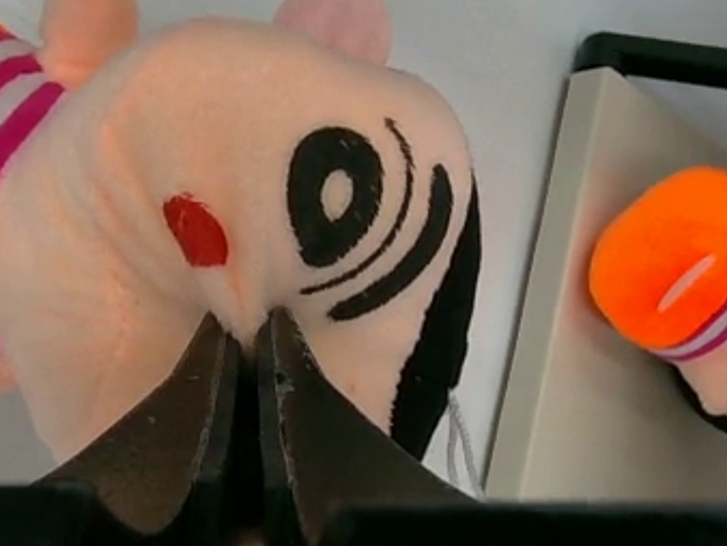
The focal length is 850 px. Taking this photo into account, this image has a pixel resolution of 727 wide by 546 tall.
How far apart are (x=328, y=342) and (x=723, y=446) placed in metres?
0.407

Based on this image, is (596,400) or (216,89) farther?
(596,400)

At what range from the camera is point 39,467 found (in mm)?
286

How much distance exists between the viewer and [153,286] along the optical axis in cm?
13.6

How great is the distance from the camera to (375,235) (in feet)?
0.461

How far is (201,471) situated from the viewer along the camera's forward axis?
8.7cm

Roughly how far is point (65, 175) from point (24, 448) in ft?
0.581

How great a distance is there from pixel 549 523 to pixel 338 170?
10.6 cm

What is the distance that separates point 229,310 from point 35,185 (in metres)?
0.045

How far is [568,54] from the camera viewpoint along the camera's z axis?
46.2cm

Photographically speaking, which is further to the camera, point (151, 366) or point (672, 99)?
point (672, 99)

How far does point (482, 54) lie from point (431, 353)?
0.297 metres

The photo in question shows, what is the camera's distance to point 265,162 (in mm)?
134

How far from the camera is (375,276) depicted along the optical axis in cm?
14.2

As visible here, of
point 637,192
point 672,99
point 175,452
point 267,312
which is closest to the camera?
point 175,452

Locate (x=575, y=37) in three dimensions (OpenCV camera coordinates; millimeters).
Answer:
(114, -128, 466)

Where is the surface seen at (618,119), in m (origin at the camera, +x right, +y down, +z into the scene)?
(0.131, -0.080, 0.447)

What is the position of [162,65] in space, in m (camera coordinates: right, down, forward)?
(-0.034, -0.035, 0.137)

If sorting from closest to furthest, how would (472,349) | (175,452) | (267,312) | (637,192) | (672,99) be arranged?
(175,452) → (267,312) → (472,349) → (637,192) → (672,99)

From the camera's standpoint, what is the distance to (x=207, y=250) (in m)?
0.130

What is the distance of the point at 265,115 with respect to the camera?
0.444 feet

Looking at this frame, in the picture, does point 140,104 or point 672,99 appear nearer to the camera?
point 140,104

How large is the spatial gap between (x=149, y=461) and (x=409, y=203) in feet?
0.233
